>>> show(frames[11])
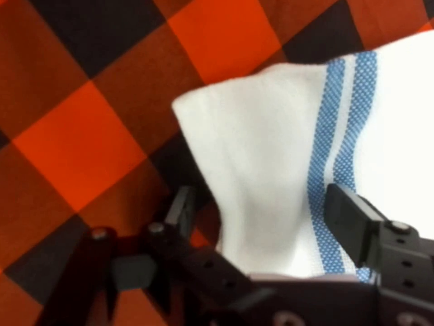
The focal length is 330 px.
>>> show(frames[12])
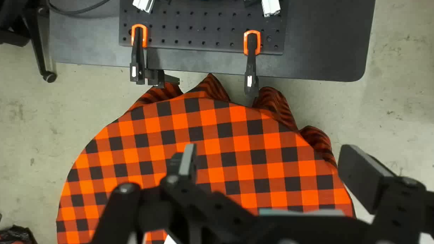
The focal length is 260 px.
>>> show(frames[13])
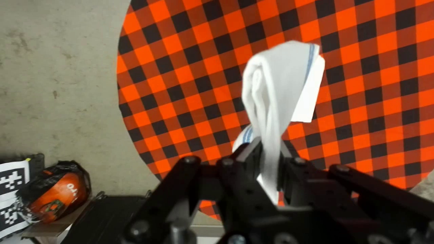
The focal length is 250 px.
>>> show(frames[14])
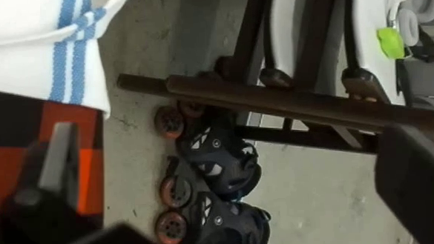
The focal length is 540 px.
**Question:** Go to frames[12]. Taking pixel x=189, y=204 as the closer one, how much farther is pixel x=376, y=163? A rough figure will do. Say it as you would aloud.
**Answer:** thirty-four millimetres

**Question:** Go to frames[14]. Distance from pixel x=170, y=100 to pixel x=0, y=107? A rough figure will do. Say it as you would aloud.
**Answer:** one thousand two hundred forty-one millimetres

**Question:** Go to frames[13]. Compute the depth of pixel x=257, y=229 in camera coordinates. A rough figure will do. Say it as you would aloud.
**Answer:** eighty millimetres

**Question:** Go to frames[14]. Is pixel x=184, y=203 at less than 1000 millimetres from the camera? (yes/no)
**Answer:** no

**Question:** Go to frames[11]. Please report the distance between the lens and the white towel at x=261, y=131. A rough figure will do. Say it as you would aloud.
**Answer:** one hundred fifty millimetres

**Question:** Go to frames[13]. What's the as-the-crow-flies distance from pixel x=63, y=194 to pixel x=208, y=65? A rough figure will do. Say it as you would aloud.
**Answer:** one thousand six hundred two millimetres

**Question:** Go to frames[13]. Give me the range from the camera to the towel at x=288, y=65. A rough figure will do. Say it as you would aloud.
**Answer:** one hundred sixty-four millimetres

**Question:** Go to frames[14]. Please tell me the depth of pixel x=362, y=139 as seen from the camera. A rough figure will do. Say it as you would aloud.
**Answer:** one thousand two hundred thirty-three millimetres

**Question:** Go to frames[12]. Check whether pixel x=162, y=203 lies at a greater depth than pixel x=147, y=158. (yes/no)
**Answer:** no

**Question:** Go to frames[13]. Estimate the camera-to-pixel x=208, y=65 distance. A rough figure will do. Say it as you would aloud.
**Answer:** six hundred forty-three millimetres

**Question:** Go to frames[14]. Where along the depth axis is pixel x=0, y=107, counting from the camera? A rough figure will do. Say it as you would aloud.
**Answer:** two hundred seventy-one millimetres

